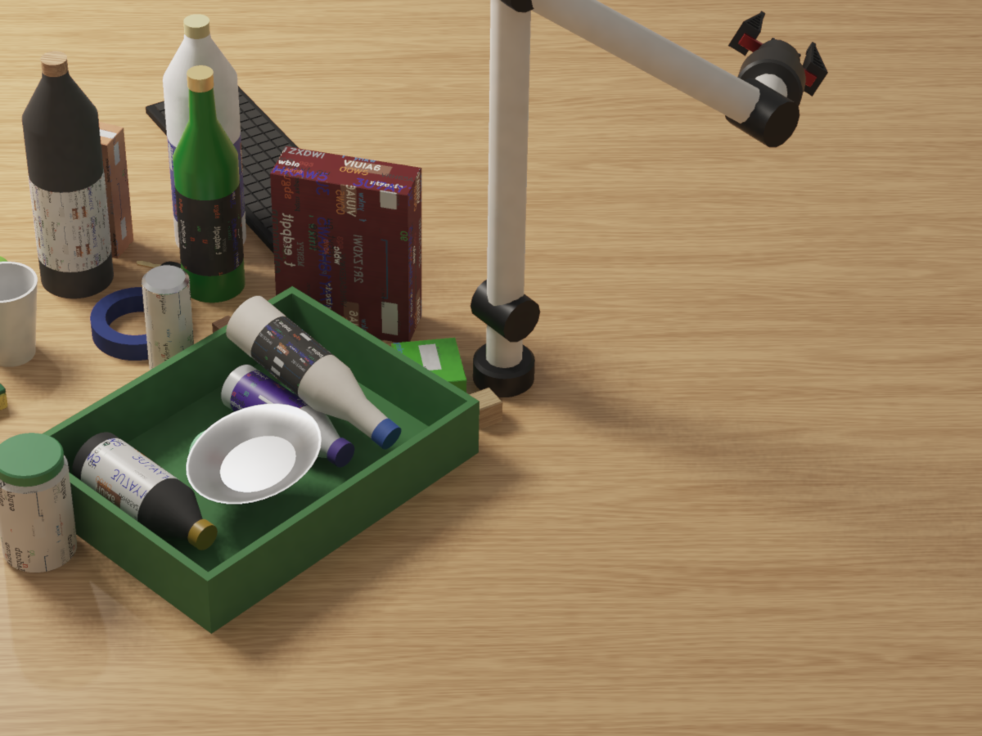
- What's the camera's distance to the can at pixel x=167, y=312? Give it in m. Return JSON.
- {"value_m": 2.87}
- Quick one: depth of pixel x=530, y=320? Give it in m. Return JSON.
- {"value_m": 2.87}
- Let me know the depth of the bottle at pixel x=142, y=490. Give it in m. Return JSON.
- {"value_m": 2.69}
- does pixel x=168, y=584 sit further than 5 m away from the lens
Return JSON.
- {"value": false}
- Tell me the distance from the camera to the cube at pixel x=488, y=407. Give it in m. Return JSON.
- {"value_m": 2.86}
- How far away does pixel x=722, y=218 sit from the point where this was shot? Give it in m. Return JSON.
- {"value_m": 3.21}
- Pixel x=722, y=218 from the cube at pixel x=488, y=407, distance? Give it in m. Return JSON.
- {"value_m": 0.51}
